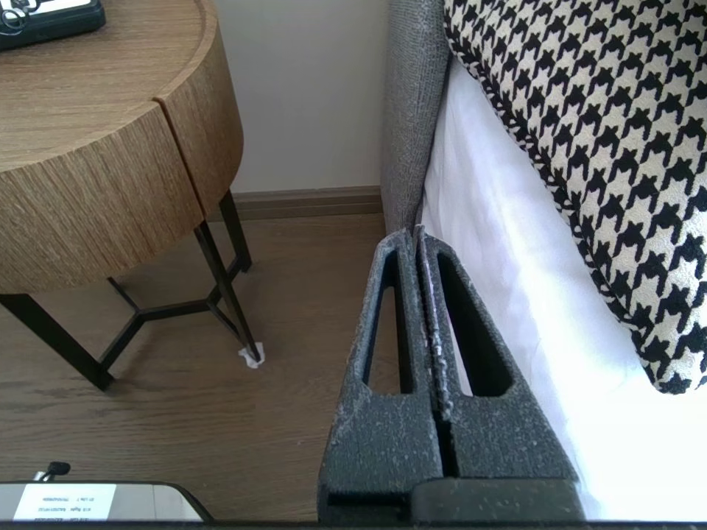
[request] Locate a bed and estimate the distance from the camera (mm).
[reply] (522, 317), 311 millimeters
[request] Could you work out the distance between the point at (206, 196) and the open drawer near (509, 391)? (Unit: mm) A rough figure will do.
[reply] I'd need a view that shows the open drawer, and this one doesn't.
[request] Which lies at a shorter distance from the camera: the point at (658, 455) or the point at (339, 244)?
[reply] the point at (658, 455)
